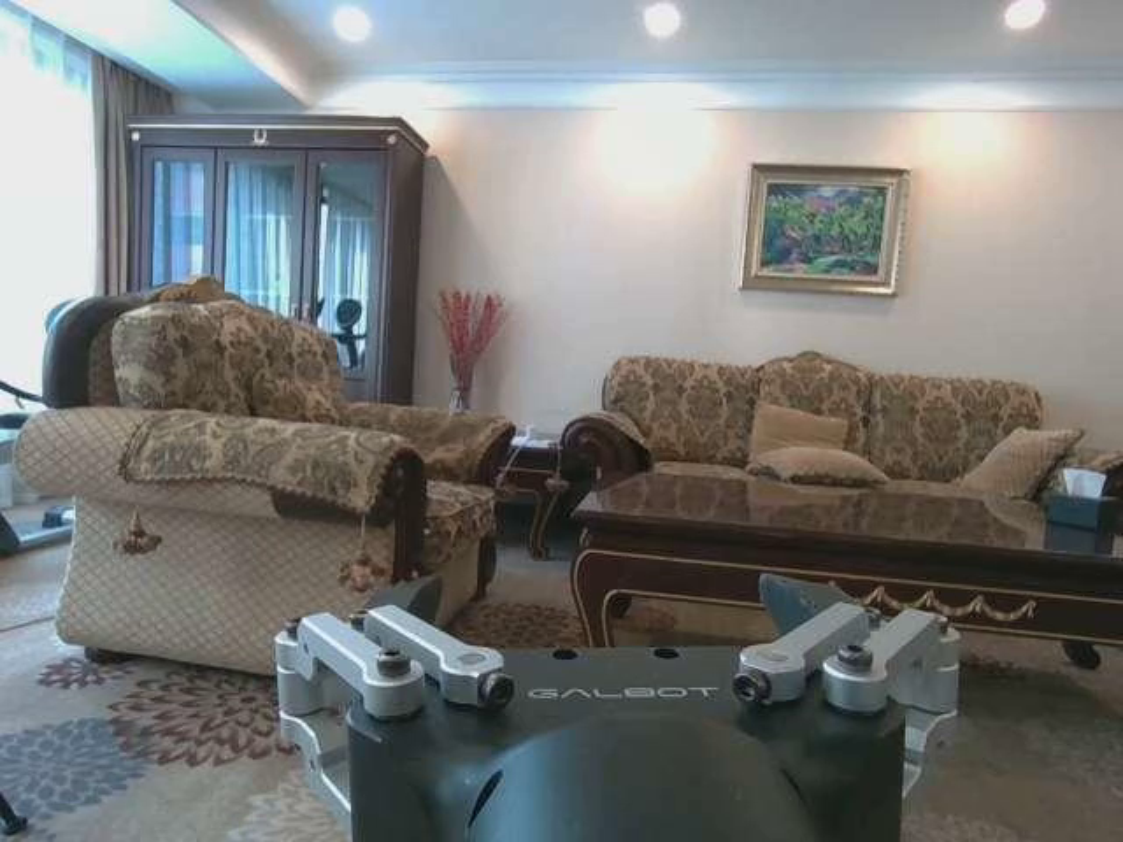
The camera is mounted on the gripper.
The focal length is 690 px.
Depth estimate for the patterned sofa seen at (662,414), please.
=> 346.7 centimeters
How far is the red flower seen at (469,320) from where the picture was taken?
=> 377.6 centimeters
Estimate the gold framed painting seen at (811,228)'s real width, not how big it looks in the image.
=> 78.8 centimeters
